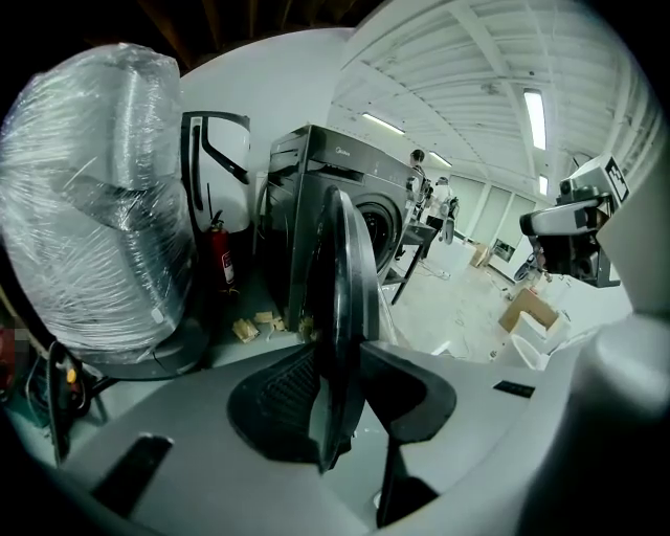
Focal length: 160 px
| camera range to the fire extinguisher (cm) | 68.9 |
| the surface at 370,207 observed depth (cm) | 55.3 |
